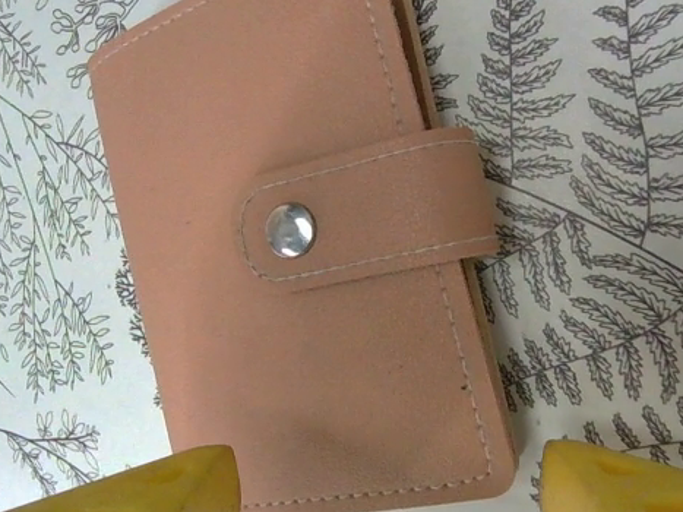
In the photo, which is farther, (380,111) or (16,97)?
(16,97)

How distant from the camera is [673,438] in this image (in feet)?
0.30

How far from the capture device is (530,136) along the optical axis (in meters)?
0.10

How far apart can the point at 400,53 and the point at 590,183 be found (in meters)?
0.04

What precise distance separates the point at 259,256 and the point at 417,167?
0.03 metres

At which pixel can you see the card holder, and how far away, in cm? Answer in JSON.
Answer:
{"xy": [307, 256], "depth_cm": 10.2}

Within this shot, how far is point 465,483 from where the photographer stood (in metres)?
0.10

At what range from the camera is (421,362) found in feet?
0.33

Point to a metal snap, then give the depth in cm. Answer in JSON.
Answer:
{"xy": [293, 230], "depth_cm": 10.2}

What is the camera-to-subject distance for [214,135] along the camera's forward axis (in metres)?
0.12

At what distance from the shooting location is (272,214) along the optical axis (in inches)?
4.06

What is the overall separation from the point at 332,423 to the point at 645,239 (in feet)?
0.21

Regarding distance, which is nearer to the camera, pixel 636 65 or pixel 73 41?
pixel 636 65

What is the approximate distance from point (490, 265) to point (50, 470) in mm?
146

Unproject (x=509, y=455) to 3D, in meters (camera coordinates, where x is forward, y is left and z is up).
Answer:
(0.095, -0.029, -0.034)

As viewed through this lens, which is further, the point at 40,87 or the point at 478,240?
the point at 40,87

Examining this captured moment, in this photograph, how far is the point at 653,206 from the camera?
0.09 m

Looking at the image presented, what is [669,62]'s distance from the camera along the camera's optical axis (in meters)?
0.09

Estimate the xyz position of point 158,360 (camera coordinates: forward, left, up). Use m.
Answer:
(0.131, 0.041, -0.023)
